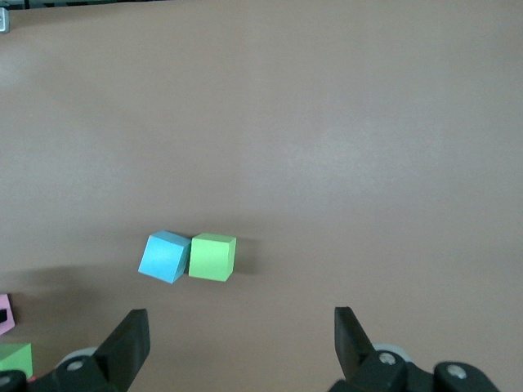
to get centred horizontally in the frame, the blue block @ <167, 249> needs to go right.
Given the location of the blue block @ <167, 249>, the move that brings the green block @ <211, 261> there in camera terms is 6.8 centimeters to the left, 1.8 centimeters up and 0.6 centimeters forward.
